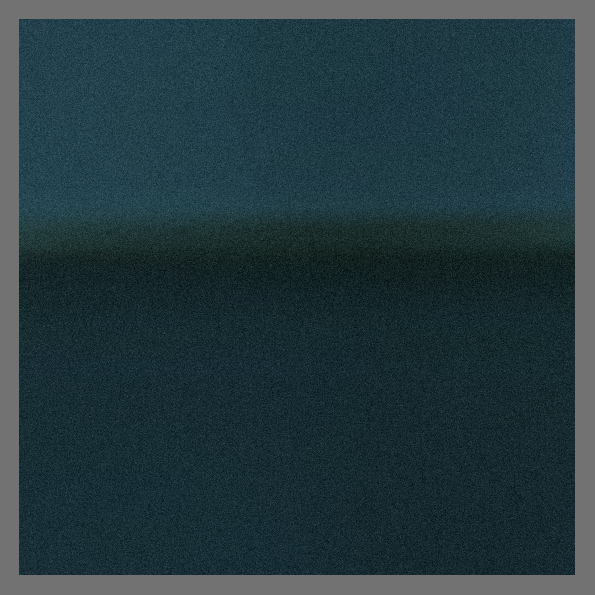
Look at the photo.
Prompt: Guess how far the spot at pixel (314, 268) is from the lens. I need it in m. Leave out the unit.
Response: 0.290

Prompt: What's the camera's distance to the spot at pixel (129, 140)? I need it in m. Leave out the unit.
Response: 0.274

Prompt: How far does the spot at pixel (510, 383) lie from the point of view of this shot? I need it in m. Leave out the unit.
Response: 0.300

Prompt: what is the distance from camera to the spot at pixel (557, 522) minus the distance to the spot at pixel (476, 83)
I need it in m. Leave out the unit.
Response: 0.044

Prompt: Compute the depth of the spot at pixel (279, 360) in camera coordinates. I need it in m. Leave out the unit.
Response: 0.299

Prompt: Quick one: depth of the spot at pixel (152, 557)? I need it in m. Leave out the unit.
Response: 0.316

